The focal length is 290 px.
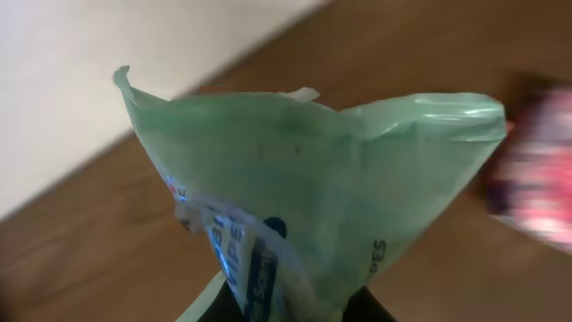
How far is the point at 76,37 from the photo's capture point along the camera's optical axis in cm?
24.6

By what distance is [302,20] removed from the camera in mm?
355

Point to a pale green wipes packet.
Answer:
(331, 197)

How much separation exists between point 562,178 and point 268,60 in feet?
0.985

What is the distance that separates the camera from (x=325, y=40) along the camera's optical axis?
0.345 metres

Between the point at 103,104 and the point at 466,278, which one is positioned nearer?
the point at 466,278

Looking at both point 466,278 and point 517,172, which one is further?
point 466,278

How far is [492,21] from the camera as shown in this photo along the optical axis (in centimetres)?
32.5

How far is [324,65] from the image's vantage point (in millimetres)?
338

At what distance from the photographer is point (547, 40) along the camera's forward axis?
31.2 centimetres

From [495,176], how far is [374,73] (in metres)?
0.159

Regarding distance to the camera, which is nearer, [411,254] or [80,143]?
[411,254]

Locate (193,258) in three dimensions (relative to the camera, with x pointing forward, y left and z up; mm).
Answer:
(308, 96, -106)

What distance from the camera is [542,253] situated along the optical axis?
269mm

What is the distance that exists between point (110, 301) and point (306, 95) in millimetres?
311

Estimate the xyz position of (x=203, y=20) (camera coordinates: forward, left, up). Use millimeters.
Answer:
(300, 83, 145)

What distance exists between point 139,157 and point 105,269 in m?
0.129

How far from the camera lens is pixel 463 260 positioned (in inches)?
10.87

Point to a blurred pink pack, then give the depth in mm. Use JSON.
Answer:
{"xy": [536, 170], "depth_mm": 237}
